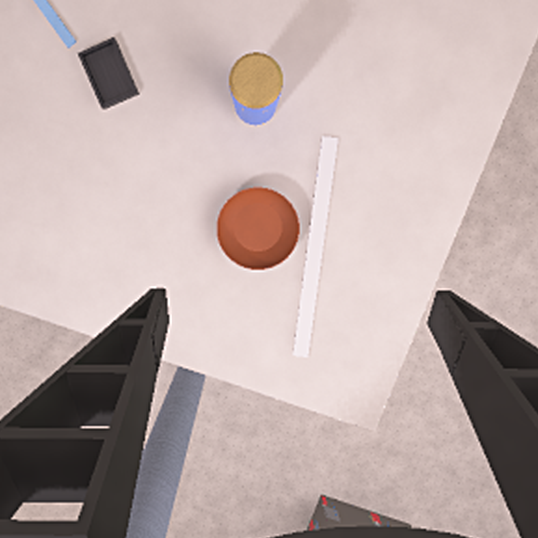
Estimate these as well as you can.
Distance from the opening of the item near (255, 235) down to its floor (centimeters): 2.2
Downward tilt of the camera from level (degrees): 79
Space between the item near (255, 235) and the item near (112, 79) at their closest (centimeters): 17.5
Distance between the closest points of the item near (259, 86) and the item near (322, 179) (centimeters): 6.7
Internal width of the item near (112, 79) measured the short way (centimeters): 4.1
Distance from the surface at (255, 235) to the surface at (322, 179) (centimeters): 11.2
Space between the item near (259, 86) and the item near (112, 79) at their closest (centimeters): 12.2
